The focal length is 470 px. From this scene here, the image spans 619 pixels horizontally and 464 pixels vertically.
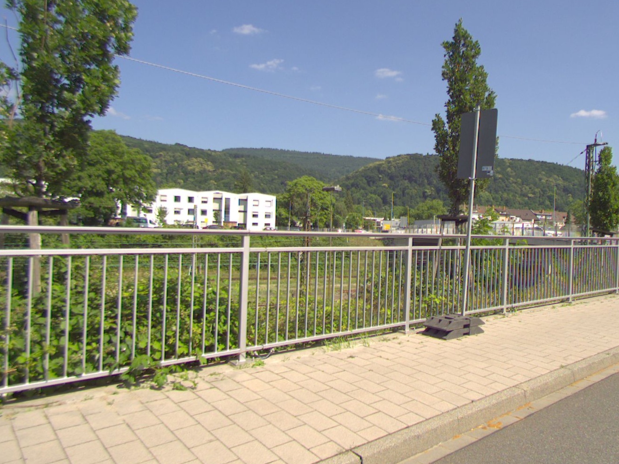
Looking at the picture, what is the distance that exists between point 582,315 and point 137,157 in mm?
79815

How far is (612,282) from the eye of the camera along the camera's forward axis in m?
10.2

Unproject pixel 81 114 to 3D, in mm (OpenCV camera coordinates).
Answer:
(-2301, -1157, 5041)

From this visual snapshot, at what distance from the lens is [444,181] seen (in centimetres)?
925

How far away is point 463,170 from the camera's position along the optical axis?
6367 millimetres

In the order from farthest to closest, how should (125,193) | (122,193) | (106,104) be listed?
(125,193) → (122,193) → (106,104)

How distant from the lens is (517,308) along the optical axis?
7858mm

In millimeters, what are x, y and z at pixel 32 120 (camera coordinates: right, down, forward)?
(-2752, -1075, 5013)

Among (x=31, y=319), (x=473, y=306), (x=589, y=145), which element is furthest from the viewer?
(x=589, y=145)

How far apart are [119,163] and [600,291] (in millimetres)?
76933

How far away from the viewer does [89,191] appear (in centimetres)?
7436

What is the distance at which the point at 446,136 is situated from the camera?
899cm

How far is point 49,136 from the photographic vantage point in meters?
5.25

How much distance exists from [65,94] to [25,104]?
1.20 feet

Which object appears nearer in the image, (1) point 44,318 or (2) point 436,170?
(1) point 44,318

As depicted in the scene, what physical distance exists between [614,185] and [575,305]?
21.4ft

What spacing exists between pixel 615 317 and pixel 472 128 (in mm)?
4011

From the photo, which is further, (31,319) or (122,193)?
(122,193)

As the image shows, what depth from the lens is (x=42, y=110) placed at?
498cm

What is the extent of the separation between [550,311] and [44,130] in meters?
7.75

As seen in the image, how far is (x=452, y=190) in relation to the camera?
9221 millimetres

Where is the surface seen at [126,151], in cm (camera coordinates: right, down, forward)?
(-2934, -1248, 7923)

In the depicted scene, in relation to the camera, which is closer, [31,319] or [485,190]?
[31,319]
